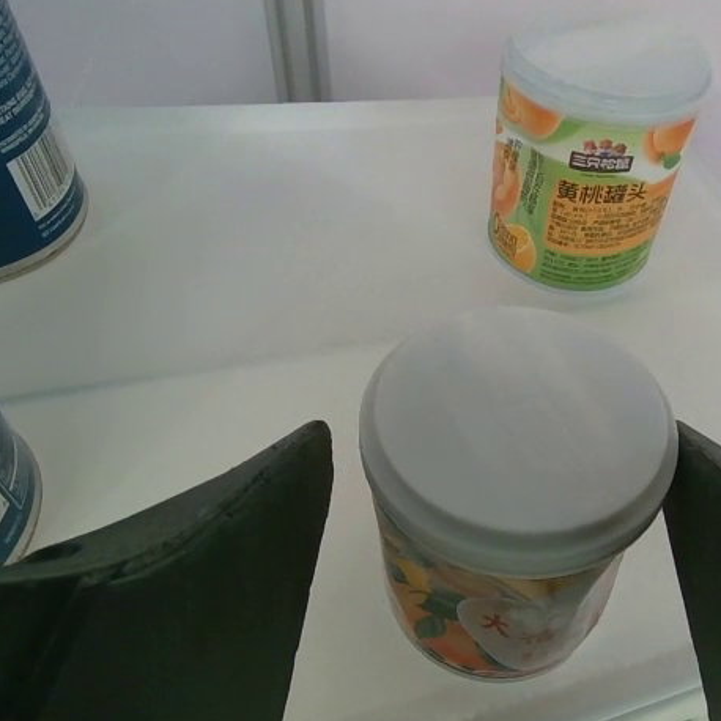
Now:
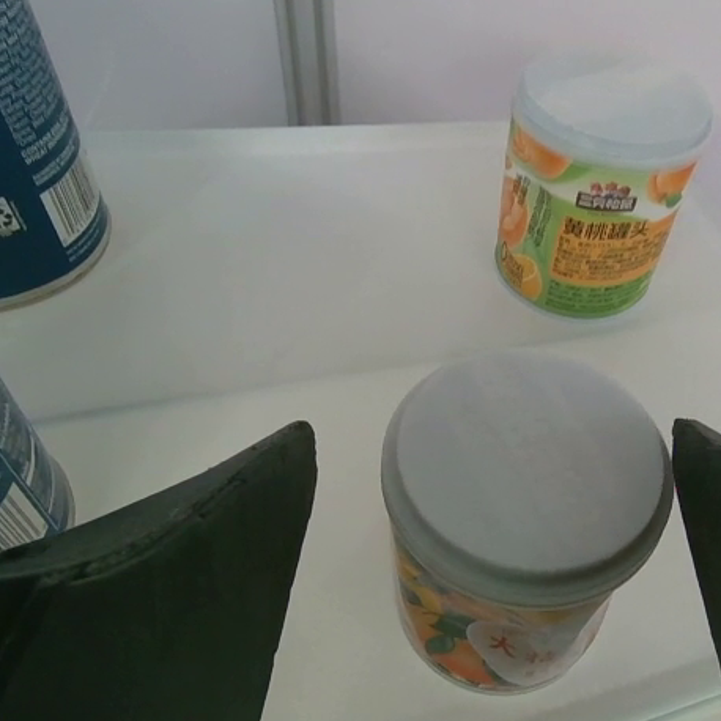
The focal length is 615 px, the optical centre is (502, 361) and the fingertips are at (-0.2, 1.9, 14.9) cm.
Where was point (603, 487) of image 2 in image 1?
[602, 445]
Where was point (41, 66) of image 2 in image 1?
[3, 25]
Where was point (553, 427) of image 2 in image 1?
[547, 385]
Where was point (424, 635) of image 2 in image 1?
[412, 616]
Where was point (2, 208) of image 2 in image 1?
out of view
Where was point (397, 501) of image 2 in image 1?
[376, 465]
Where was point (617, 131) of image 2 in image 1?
[611, 85]
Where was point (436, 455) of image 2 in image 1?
[418, 415]
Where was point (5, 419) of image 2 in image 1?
out of view
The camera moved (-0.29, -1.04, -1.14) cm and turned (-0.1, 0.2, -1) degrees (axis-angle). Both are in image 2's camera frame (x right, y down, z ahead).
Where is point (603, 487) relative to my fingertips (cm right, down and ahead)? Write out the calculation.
Match in image 1: (602, 445)
Lens distortion: small
Corrected for the turn = (602, 445) rotated by (0.1, -0.2, 1) degrees = (598, 446)
Shift in y = 446 - 487 = -41 px
Pixels from centre = 446 - 361 = 85 px
Depth = (focal length * move down - pixels from centre * move ahead) / shift = (615 * (-1.04) - 85 * (-1.14)) / (-41) = (-639.6 - (-96.9)) / (-41) = -542.7 / (-41) = 13.2 cm
Right of the camera = (x - centre x) * depth / focal length = (603 - 502) * 13.2 / 615 = 2.2 cm
Down from the camera = (y - centre y) * depth / focal length = (487 - 361) * 13.2 / 615 = 2.7 cm
From the fingertips = (right, down, depth) - fingertips = (2.2, 2.7, 13.2) - (-0.2, 1.9, 14.9) = (2.4, 0.8, -1.7) cm
If I closed now, would that point be between the fingertips? maybe
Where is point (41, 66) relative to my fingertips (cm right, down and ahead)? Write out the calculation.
Match in image 1: (3, 25)
Lens distortion: small
Corrected for the turn = (3, 25) rotated by (0.1, -0.2, 1) degrees = (5, 14)
Shift in y = 14 - 66 = -52 px
Pixels from centre = 14 - 361 = -347 px
Depth = (focal length * move down - pixels from centre * move ahead) / shift = (615 * (-1.04) - (-347) * (-1.14)) / (-52) = (-639.6 - 395.58) / (-52) = -1035.18 / (-52) = 19.9 cm
Right of the camera ≈ -15.1 cm
Down from the camera ≈ -9.7 cm
From the fingertips = (right, down, depth) - fingertips = (-15.1, -9.7, 19.9) - (-0.2, 1.9, 14.9) = (-14.9, -11.6, 5.0) cm
If I closed now, would that point be between the fingertips? no
